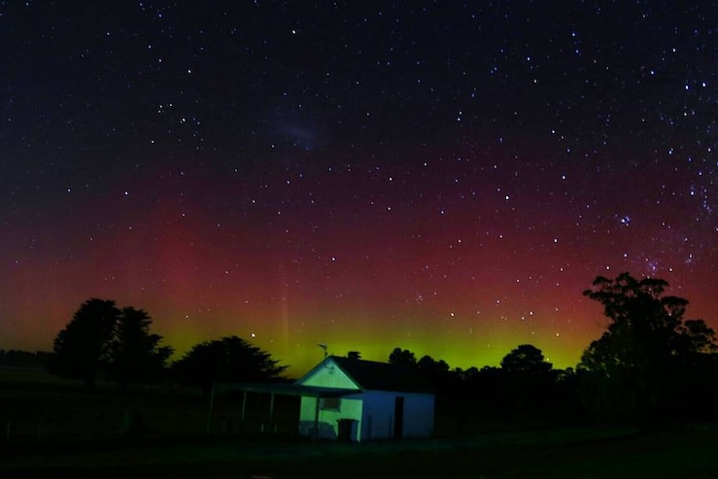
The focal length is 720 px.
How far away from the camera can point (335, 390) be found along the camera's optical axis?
33836 mm

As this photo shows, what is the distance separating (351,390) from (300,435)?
3521 millimetres

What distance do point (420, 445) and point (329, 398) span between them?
666cm

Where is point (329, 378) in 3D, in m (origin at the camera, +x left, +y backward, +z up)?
(1.47, -36.11, -7.00)

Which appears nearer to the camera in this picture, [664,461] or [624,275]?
[664,461]

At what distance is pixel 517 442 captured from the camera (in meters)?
31.9

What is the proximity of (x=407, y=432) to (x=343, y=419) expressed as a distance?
175 inches

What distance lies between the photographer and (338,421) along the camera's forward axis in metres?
33.5

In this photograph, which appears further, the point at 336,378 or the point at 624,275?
the point at 624,275

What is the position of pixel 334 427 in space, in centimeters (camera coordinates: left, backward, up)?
(117, -3456, -904)

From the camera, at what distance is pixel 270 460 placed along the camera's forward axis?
22741 mm

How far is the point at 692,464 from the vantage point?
1911 cm

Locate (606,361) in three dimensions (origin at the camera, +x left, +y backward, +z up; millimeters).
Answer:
(-16157, -47238, -8013)

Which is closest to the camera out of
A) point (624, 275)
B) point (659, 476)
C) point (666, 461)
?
point (659, 476)

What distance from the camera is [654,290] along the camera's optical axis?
49.4m

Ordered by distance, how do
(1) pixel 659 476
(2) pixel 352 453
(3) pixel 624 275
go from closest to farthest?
1. (1) pixel 659 476
2. (2) pixel 352 453
3. (3) pixel 624 275

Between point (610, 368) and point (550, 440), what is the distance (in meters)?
16.0

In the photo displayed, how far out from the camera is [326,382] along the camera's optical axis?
36.2 m

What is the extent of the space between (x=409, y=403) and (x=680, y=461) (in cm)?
1785

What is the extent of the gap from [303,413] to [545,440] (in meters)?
12.0

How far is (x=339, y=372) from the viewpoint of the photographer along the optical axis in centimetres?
3560

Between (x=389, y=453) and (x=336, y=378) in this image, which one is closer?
(x=389, y=453)

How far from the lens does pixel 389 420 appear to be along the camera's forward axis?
116 ft
